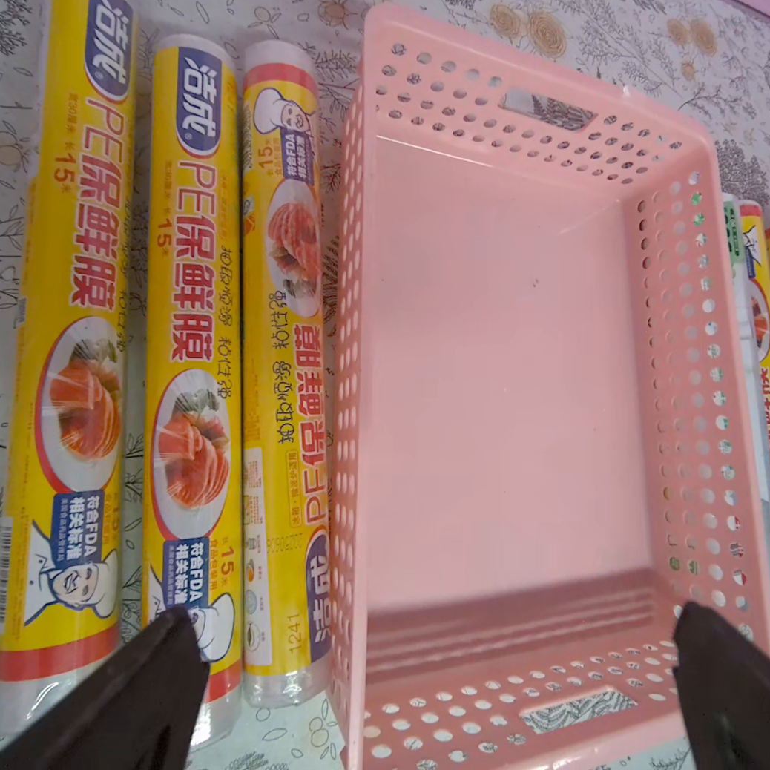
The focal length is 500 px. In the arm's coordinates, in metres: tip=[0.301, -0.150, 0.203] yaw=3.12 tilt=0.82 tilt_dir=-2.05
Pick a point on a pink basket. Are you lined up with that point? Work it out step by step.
Pink basket: pixel (549, 496)
Where the gripper would land if lowered vertically: (306, 538)
Error right in the image ≈ 0.162 m
Error up in the image ≈ 0.011 m
Image right, in the arm's axes = (cos(yaw), sin(yaw)) = (cos(3.12), sin(3.12)) = (-1.000, 0.022)
Image up, in the arm's axes = (-sin(yaw), cos(yaw)) = (-0.022, -1.000)
Move = error right × image right + error up × image up = 0.162 × (-1.000, 0.022) + 0.011 × (-0.022, -1.000) = (-0.162, -0.007) m
New position = tip + move = (0.301, -0.150) + (-0.162, -0.007) = (0.139, -0.157) m
Distance to move = √((-0.162)² + (-0.007)²) = 0.162 m
Lined up (within 0.02 m)? 0.162 ≥ 0.02, so no
